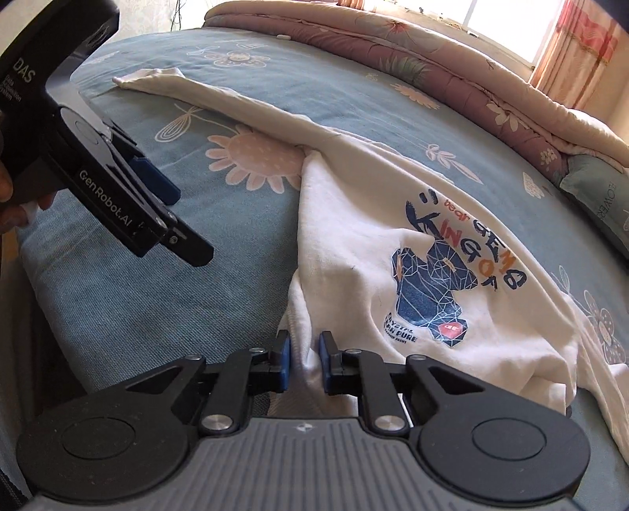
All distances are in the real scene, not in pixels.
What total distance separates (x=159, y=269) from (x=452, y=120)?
2.454ft

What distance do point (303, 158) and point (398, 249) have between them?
17.3 centimetres

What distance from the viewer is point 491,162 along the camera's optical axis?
1.638ft

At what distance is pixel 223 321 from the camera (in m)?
0.19

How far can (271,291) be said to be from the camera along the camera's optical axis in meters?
0.21

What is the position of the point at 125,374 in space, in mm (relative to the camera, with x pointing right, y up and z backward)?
(-112, -65, -150)

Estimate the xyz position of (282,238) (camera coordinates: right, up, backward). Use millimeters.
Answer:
(-18, 26, -236)

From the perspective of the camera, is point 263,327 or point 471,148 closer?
point 263,327

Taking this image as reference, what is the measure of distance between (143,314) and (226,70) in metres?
0.55

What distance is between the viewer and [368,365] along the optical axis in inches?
3.50

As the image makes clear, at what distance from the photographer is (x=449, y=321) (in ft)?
0.69

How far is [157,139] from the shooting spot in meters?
0.29

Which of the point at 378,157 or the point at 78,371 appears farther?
the point at 378,157

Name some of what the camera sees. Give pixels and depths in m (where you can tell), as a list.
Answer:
- white sweatshirt (354,244): 0.191 m
- green pillow (597,196)
- folded quilt (433,59): 0.680 m
- blue floral spread (137,298): 0.182 m

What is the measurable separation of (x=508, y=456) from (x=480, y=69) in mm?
991

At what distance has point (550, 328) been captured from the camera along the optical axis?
222mm

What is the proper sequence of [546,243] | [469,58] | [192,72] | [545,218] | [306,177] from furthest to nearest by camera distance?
[469,58] → [192,72] → [545,218] → [546,243] → [306,177]

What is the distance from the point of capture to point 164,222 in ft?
0.47
